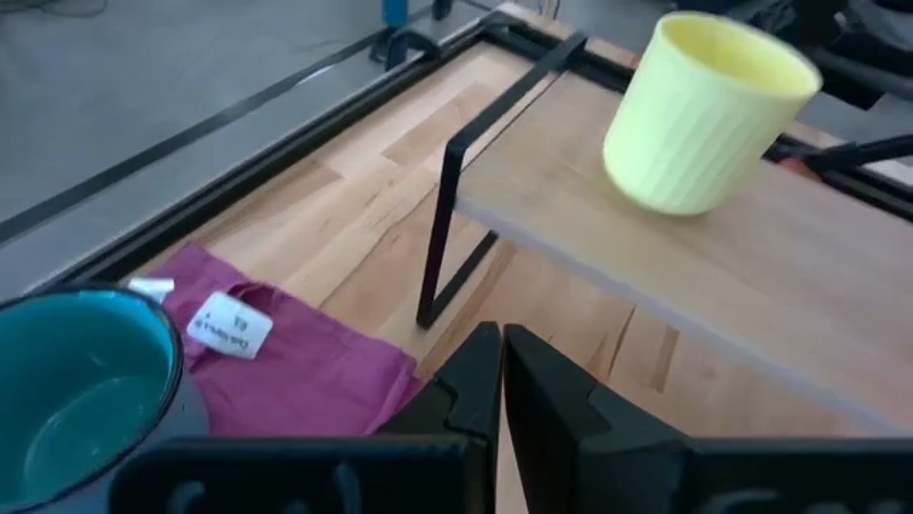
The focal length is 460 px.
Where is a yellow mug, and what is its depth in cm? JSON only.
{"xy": [723, 84], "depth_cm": 22.0}
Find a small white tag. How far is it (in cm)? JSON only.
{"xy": [230, 326], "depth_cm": 34.7}
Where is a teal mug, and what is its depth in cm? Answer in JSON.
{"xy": [100, 397], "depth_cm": 30.7}
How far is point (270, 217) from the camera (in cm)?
44.7
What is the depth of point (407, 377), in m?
0.355
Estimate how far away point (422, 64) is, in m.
0.640
